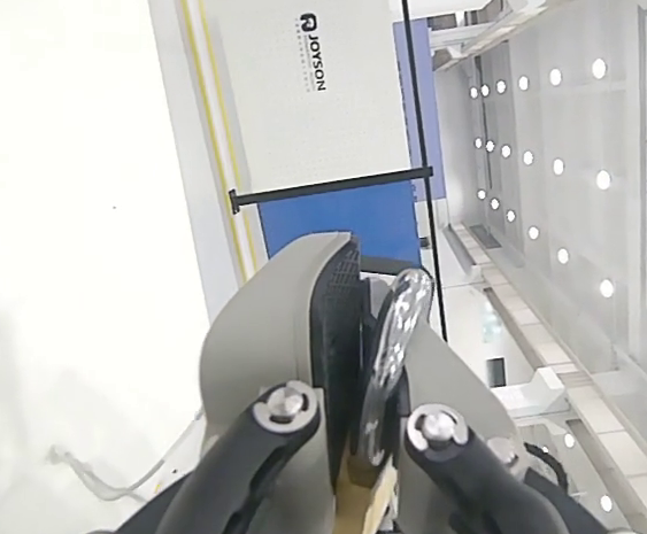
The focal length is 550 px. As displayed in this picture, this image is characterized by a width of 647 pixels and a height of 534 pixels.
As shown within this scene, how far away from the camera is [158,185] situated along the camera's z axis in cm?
59.0

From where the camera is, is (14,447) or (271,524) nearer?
(271,524)

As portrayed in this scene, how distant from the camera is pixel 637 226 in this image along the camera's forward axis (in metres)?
5.584

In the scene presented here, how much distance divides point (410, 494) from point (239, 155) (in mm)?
2969

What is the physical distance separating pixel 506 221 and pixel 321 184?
5.528m

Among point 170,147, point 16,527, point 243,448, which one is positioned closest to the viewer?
point 243,448

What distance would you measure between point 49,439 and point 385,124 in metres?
2.608

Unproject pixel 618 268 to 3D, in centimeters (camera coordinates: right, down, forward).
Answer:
(340.0, 0.6, 604.6)

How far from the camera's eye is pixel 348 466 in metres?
0.119

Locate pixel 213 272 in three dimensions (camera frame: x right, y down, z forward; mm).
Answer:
(-563, 31, 2898)

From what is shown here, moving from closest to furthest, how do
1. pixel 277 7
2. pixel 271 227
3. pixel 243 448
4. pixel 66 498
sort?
pixel 243 448 → pixel 66 498 → pixel 277 7 → pixel 271 227

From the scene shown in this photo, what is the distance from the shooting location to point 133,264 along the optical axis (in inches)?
20.42

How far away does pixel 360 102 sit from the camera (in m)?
2.774

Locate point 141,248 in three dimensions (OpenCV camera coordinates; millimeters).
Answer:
(-171, -17, 536)

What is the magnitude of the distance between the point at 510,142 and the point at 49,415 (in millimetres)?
7836

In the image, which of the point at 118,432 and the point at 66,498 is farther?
the point at 118,432

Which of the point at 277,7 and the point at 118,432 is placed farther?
the point at 277,7

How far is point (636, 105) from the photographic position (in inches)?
211.02

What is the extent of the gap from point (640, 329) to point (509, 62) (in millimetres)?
3931

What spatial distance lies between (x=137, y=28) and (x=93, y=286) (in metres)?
0.287

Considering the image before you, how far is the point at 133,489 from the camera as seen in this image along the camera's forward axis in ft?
1.552

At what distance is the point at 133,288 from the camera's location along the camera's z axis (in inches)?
20.23

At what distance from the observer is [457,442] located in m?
0.088
